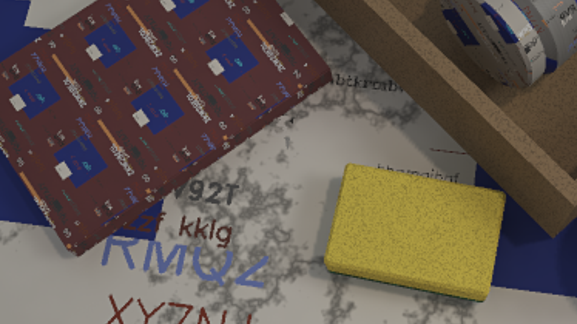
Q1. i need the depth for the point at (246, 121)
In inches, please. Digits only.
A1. 22

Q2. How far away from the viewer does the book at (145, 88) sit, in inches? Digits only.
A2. 23

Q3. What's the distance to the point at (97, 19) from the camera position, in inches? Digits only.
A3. 23

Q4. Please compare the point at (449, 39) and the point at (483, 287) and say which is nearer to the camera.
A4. point at (483, 287)

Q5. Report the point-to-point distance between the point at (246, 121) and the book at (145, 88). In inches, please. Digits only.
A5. 3

